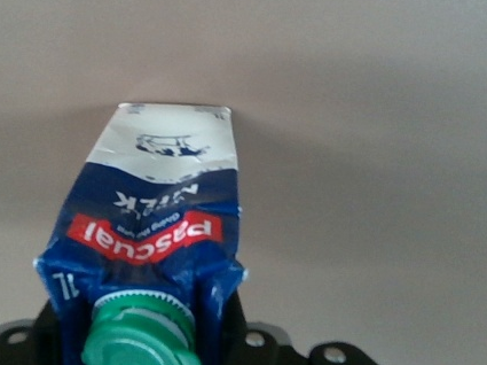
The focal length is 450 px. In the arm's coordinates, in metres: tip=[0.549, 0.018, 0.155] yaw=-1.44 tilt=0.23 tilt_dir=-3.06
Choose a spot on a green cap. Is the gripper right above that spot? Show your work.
Green cap: pixel (142, 354)
Where the gripper would land: (151, 302)
Offset right in the picture ≈ 0.000 m
Offset up in the picture ≈ 0.018 m (measured in the arm's xy plane; from this camera angle, the point appears below the landing spot)
Picture right, in the arm's axes = (cos(yaw), sin(yaw)) = (cos(-1.44), sin(-1.44)) = (0.130, -0.991)
Picture up, in the arm's axes = (-sin(yaw), cos(yaw)) = (0.991, 0.130)
Move = offset right × picture right + offset up × picture up = 0.000 × (0.130, -0.991) + 0.018 × (0.991, 0.130) = (0.018, 0.002) m
Goal = tip + move = (0.549, 0.018) + (0.018, 0.002) = (0.567, 0.020) m
Length of the move = √(0.018² + 0.002²) = 0.018 m
Lined up (within 0.02 m)? 0.018 < 0.02, so yes
